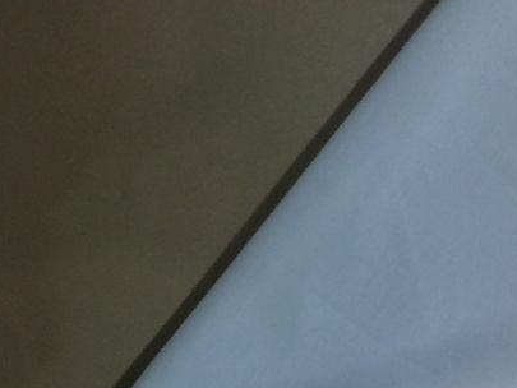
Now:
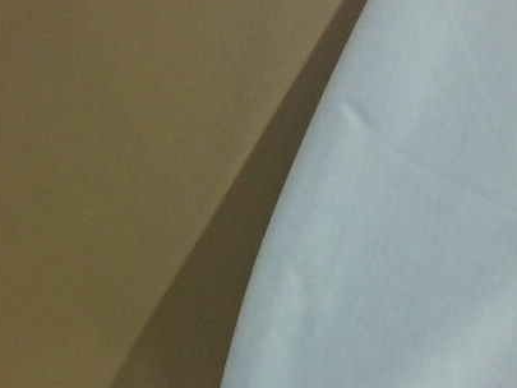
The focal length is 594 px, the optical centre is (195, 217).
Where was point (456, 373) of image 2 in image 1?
out of view
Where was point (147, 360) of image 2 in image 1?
out of view
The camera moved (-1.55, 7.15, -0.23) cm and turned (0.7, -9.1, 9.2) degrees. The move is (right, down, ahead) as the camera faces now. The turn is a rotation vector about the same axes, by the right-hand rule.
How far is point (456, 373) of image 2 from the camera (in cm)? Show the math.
Match in image 1: out of view, so can't triangulate
Depth by eye ≈ 20.3 cm
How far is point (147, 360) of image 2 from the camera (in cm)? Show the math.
Match in image 1: out of view, so can't triangulate
Depth by eye ≈ 19.1 cm
